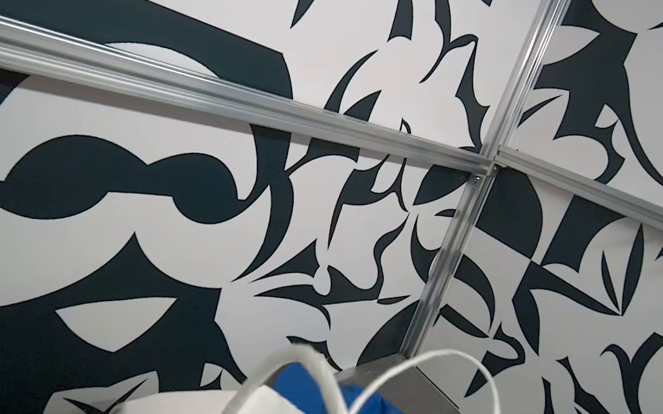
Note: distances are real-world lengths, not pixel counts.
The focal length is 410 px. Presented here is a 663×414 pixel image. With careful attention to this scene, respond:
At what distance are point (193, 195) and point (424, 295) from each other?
0.56 meters

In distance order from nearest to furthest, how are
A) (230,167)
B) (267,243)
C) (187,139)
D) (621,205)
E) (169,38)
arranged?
(169,38) < (187,139) < (230,167) < (267,243) < (621,205)

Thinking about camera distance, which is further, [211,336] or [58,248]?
[211,336]

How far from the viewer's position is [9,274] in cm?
38.5

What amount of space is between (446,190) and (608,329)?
344 millimetres

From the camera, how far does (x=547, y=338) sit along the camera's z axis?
0.69 m

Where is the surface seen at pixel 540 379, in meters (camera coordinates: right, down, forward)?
(0.376, 0.290, 0.694)

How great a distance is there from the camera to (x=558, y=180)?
2.190 feet

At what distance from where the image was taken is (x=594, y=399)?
0.63 meters

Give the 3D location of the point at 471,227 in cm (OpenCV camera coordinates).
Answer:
(29.0, 3.9, 81.1)

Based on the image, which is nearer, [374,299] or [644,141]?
[644,141]

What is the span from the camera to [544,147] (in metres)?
0.71

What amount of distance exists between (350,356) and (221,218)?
1.377ft

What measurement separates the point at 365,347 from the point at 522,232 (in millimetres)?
368

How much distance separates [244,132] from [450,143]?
388 mm

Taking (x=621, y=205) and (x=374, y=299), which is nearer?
(x=621, y=205)

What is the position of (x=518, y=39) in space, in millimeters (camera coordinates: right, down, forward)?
(331, -275, 699)

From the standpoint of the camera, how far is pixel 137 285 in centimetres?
46.3

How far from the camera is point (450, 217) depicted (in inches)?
31.91

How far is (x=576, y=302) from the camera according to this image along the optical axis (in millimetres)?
658

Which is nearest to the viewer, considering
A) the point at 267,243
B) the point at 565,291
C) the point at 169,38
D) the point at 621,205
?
the point at 169,38

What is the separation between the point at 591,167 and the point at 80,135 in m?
0.71

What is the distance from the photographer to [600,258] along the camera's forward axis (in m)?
0.64
